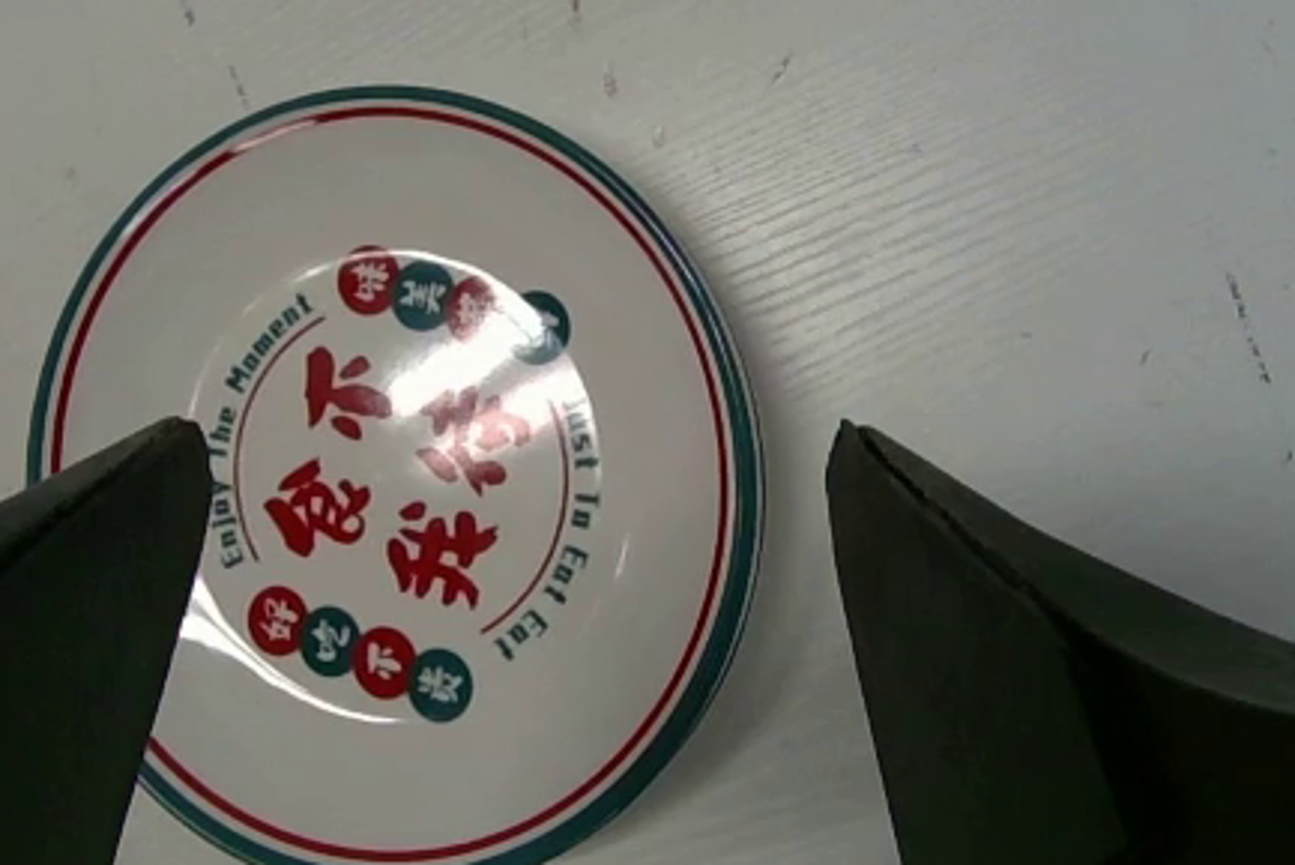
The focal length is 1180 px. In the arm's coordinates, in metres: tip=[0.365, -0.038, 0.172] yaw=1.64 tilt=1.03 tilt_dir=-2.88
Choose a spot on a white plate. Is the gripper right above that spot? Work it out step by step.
White plate: at (456, 372)
Going straight down, the gripper lands at: (709, 454)
Offset right in the image ≈ -0.069 m
Offset up in the image ≈ 0.021 m
Image right, in the arm's axes = (cos(yaw), sin(yaw)) = (cos(1.64), sin(1.64)) = (-0.069, 0.998)
Image up, in the arm's axes = (-sin(yaw), cos(yaw)) = (-0.998, -0.069)
Move = offset right × image right + offset up × image up = -0.069 × (-0.069, 0.998) + 0.021 × (-0.998, -0.069) = (-0.016, -0.070) m
New position = tip + move = (0.365, -0.038) + (-0.016, -0.070) = (0.349, -0.108) m
Distance to move = √((-0.016)² + (-0.070)²) = 0.072 m
Lined up (within 0.02 m)? 0.072 ≥ 0.02, so no
